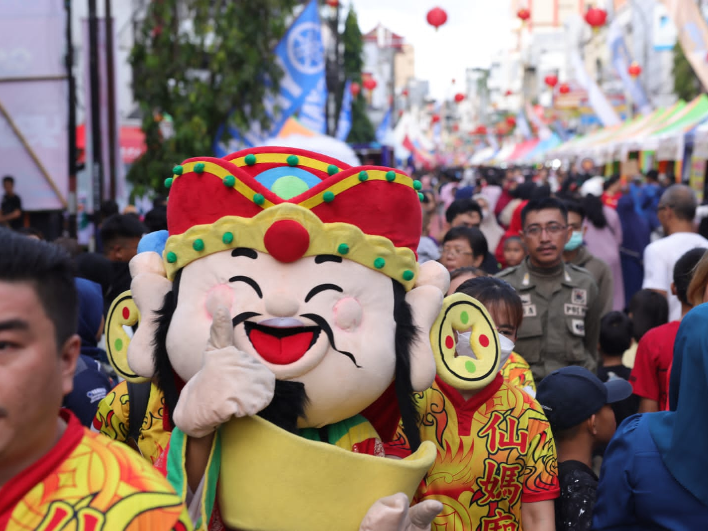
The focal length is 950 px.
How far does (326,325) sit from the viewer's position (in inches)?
94.7

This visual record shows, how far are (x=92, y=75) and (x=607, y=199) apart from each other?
6.54 meters

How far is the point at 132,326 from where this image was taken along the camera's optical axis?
9.34ft

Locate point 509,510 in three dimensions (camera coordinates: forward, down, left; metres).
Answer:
(2.92, 0.75, -0.48)

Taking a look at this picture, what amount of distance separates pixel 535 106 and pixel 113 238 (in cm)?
5156

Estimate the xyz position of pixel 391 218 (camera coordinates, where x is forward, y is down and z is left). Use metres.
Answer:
(2.55, -0.13, -0.10)

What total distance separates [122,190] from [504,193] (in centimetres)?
474

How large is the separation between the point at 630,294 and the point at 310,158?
7.04 m

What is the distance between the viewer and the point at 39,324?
5.51 feet

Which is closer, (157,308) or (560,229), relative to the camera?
(157,308)

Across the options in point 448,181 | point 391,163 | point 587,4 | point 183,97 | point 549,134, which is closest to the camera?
point 183,97

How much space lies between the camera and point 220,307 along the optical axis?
229 cm

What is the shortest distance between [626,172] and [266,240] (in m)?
26.1

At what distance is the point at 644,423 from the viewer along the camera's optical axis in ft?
9.72

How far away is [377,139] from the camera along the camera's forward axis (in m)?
32.0

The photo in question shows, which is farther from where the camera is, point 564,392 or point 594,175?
point 594,175

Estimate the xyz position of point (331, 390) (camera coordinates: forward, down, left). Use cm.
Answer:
(240, 32, 6)

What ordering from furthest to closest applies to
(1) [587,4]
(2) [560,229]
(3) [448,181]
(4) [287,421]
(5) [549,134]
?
(1) [587,4] > (5) [549,134] > (3) [448,181] > (2) [560,229] > (4) [287,421]

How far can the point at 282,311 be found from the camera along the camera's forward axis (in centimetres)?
236

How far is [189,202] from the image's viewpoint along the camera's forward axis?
255cm

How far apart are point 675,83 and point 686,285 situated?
99.6 ft

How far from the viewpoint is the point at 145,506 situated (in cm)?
172

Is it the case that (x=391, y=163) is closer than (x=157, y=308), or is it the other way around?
(x=157, y=308)
